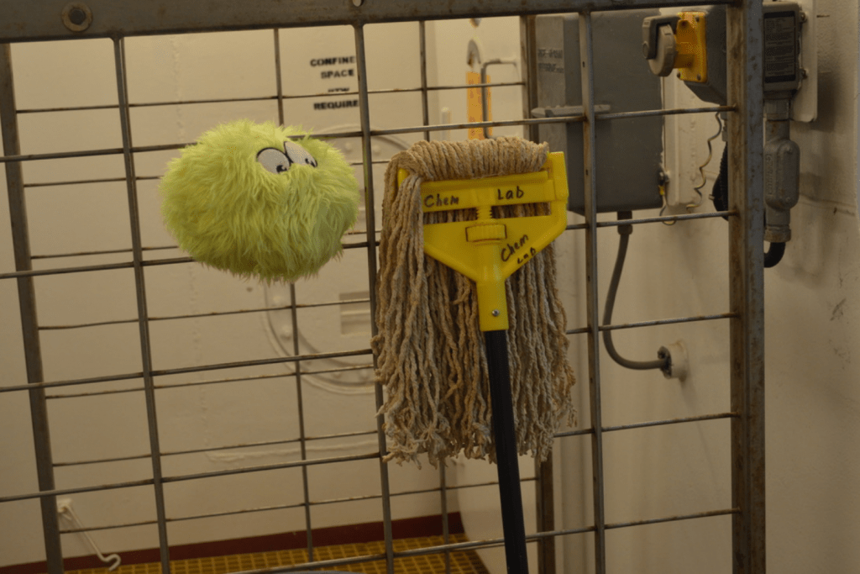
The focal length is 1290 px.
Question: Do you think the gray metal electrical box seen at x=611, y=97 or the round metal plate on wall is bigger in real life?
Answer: the round metal plate on wall

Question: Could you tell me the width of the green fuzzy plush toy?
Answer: 0.21 m

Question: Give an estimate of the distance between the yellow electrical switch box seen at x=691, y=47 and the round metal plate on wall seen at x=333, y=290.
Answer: 1.64 m

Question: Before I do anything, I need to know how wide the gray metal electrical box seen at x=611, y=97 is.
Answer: 0.18 m

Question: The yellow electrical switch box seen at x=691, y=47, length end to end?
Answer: 0.09 m

